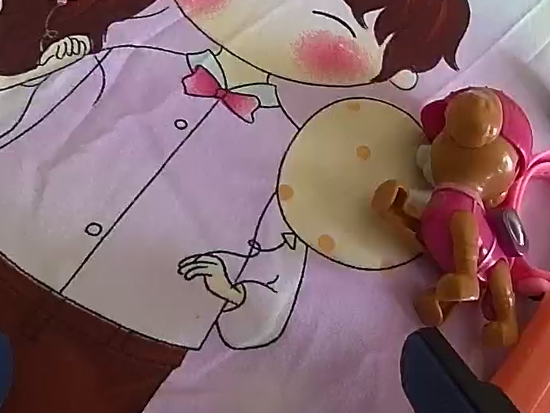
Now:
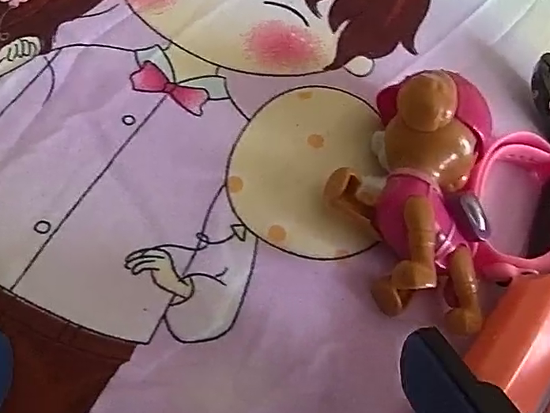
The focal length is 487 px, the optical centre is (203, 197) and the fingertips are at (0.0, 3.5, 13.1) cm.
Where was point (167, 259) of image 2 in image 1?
[219, 266]
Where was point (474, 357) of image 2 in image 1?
[508, 370]
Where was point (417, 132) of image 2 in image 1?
[464, 148]
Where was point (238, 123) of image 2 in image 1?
[288, 131]
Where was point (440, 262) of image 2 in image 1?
[481, 275]
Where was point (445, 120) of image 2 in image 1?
[491, 137]
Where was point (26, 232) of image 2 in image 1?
[77, 233]
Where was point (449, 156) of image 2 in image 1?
[492, 172]
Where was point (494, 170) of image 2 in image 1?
[529, 187]
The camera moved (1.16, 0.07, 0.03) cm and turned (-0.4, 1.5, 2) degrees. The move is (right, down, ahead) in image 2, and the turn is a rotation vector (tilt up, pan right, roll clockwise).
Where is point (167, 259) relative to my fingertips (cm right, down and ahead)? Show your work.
Match in image 1: (219, 266)
Lens distortion: small
Without the rotation = (219, 266) rotated by (0.4, -1.5, -2) degrees = (209, 262)
Parallax in x = 209 - 167 = 42 px
Pixels from centre = 209 - 203 = 6 px
Depth = (focal length * move right - pixels from centre * move ahead) / parallax = (487 * 1.16 - 6 * 0.03) / 42 = (564.92 - 0.18) / 42 = 564.74 / 42 = 13.4 cm
Right of the camera = (x - centre x) * depth / focal length = (167 - 203) * 13.4 / 487 = -1.0 cm
Down from the camera = (y - centre y) * depth / focal length = (259 - 197) * 13.4 / 487 = 1.7 cm
Offset = (right, down, depth) - fingertips = (-1.0, 1.7, 13.4) - (0.0, 3.5, 13.1) = (-1.0, -1.8, 0.3) cm
Between the fingers? maybe
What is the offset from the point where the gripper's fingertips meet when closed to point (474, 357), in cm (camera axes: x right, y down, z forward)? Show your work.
Match in image 1: (508, 370)
Lens distortion: too large to triangulate
Depth ~ 11.8 cm
Right of the camera ~ 7.7 cm
Down from the camera ~ 4.6 cm
Offset = (right, down, depth) - fingertips = (7.7, 4.6, 11.8) - (0.0, 3.5, 13.1) = (7.7, 1.1, -1.3) cm
Between the fingers? no
